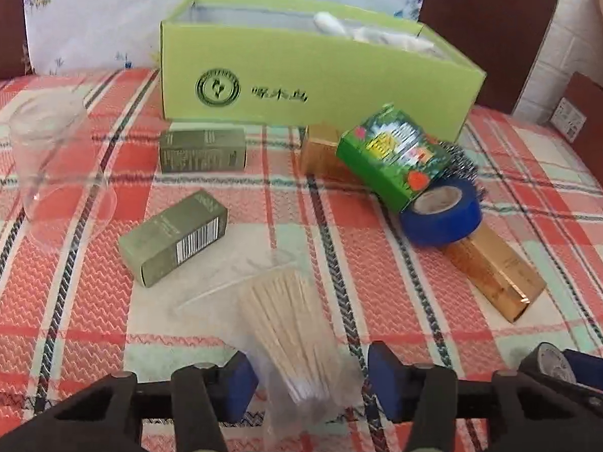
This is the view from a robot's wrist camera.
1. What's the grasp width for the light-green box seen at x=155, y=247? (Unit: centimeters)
2.9 centimeters
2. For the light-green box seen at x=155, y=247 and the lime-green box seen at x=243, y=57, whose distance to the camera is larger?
The lime-green box
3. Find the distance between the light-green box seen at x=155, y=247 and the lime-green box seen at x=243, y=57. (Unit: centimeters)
17.1 centimeters
